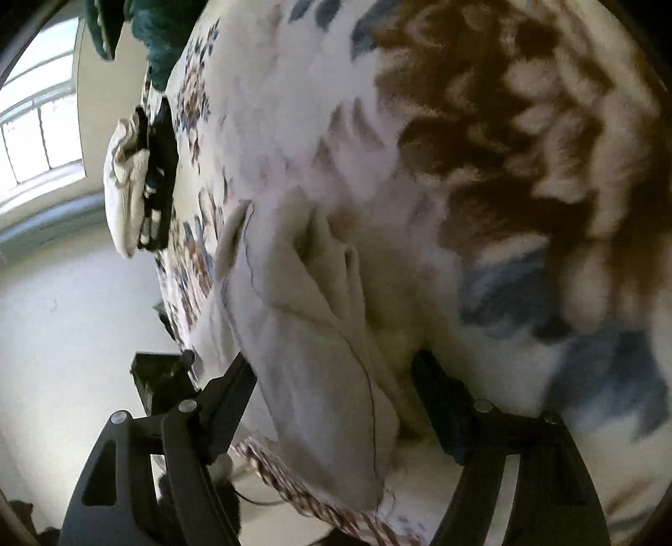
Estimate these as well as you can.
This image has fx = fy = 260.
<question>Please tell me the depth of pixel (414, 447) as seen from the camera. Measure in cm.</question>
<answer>Looks like 12.7 cm.</answer>
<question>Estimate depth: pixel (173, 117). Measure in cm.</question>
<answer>Roughly 38.2 cm from the viewpoint.</answer>
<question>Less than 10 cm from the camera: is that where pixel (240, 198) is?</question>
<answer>no</answer>
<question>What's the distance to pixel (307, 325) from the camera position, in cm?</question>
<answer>About 10.1 cm.</answer>
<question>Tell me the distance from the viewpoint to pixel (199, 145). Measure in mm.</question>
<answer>I'd estimate 276 mm.</answer>
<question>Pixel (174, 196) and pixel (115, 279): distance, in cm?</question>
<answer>Close to 218.8 cm.</answer>
